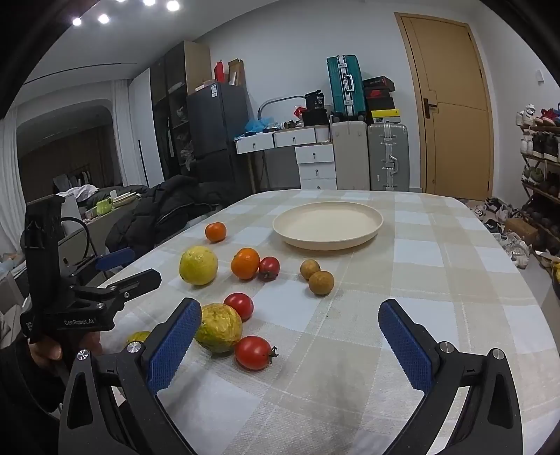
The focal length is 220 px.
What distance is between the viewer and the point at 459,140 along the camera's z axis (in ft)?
6.689

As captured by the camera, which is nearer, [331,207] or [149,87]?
[331,207]

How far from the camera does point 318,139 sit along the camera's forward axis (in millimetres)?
2046

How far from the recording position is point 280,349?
18.1cm

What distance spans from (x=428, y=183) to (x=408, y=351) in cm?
322.5

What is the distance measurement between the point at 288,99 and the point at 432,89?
202.6 centimetres

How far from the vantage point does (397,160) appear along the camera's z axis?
72.23 inches

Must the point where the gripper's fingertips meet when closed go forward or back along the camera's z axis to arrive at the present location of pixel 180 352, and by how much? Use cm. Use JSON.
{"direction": "back", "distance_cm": 5.3}

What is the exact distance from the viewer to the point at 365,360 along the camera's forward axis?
157 mm

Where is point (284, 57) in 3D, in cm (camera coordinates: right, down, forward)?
(-7.6, -252.7, 214.0)

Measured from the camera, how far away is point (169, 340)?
70 millimetres

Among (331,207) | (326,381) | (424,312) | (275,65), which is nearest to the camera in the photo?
(326,381)

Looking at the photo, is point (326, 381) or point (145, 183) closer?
point (326, 381)

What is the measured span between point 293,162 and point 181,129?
1911mm

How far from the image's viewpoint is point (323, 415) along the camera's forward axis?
0.116 m

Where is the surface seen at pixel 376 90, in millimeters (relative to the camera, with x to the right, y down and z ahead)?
(932, -1636, 1761)

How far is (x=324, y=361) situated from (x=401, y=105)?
10.232ft

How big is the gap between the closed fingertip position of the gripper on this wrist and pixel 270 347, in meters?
0.066

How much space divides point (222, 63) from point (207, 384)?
3668 millimetres

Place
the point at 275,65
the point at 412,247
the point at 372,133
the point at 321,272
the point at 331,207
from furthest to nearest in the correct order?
the point at 275,65
the point at 372,133
the point at 331,207
the point at 412,247
the point at 321,272

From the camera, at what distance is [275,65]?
224.1 centimetres

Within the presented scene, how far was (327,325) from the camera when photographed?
0.661 ft

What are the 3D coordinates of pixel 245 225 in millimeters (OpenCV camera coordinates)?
(-102, -38, 487)

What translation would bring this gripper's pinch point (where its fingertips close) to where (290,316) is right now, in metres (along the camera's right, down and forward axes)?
(-0.001, 0.043, 0.090)

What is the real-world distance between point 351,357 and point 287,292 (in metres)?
0.118

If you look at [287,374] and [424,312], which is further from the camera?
[424,312]

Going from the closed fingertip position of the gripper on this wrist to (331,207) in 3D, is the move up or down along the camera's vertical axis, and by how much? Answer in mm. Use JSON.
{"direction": "up", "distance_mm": 112}
